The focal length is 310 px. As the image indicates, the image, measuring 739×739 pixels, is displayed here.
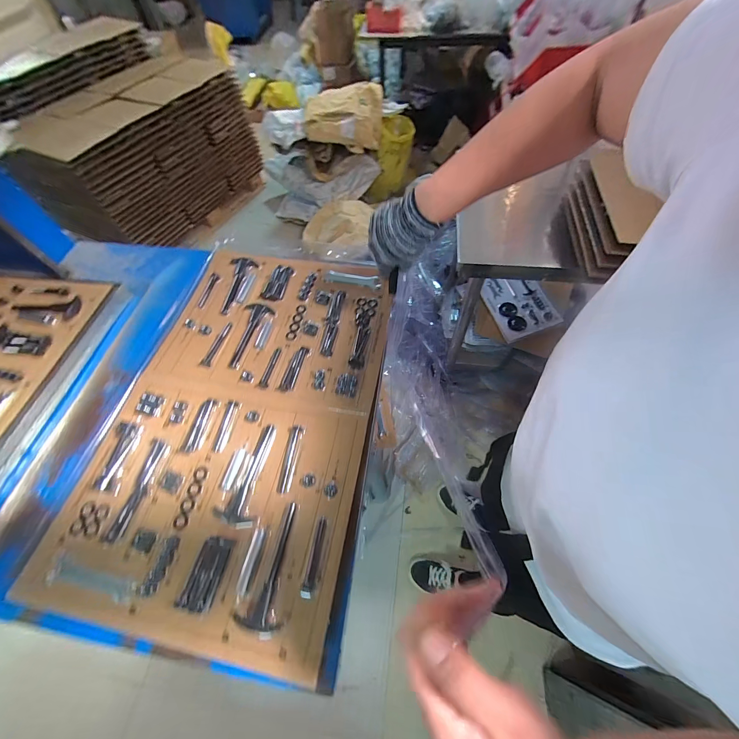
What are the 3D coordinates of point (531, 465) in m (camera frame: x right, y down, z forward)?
(0.173, 0.102, 0.331)

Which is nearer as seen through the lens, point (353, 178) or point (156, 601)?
point (156, 601)

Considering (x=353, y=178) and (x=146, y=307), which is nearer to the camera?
(x=146, y=307)

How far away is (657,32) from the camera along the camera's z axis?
264mm

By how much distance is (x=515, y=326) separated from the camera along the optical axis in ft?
4.368

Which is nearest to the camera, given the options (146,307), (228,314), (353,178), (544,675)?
(228,314)

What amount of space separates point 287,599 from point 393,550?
0.969 metres

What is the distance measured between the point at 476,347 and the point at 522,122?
43.85 inches

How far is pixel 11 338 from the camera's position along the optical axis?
0.589m

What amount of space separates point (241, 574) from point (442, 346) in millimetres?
1300

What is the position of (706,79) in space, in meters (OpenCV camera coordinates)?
(0.220, -0.190, 0.203)

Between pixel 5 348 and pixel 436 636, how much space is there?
842 millimetres

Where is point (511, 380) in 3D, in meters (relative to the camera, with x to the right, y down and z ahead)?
(0.711, 0.057, 1.554)

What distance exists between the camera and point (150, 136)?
208.6 centimetres

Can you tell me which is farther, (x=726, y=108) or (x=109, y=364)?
(x=109, y=364)

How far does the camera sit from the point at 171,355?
1.797 ft

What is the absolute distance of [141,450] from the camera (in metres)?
0.465

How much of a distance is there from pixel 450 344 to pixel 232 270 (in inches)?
38.61

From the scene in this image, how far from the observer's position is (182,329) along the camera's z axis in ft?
1.891

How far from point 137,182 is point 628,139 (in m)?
2.767

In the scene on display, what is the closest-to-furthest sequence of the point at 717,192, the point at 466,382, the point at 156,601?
the point at 717,192 → the point at 156,601 → the point at 466,382

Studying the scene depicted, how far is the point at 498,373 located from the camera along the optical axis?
156.1 cm

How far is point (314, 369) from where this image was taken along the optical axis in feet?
1.726
